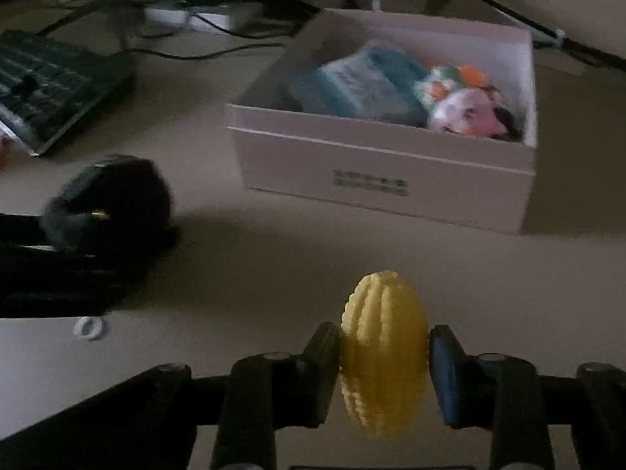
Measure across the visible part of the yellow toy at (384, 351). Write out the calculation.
Physical size ≈ 4.7 cm
Edges: (384, 271), (384, 436)
Size in the image = 436 - 271 = 165 px
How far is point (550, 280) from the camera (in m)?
0.28
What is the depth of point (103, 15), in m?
0.63
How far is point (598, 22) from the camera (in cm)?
42.8
